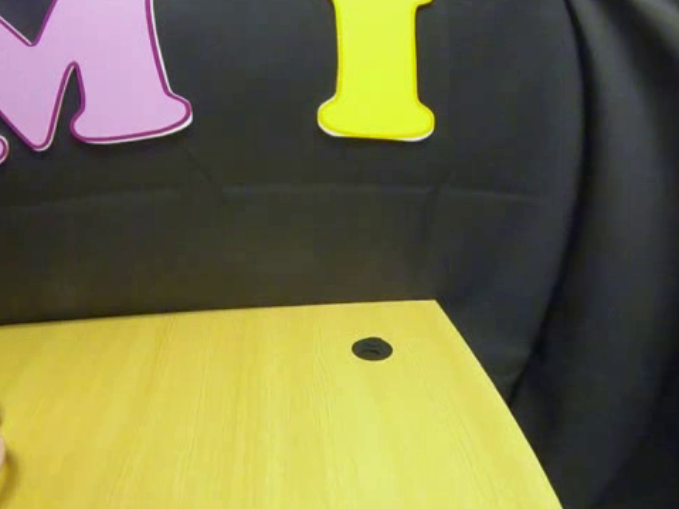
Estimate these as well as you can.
Looking at this photo, what's the depth of the spot at <338, 60>? Give it in meters. Answer: 0.55
what is distance of the yellow wooden table @ <257, 452> to the camera
Give it in meters. Answer: 0.41
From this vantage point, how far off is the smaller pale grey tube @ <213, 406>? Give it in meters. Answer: Not in view
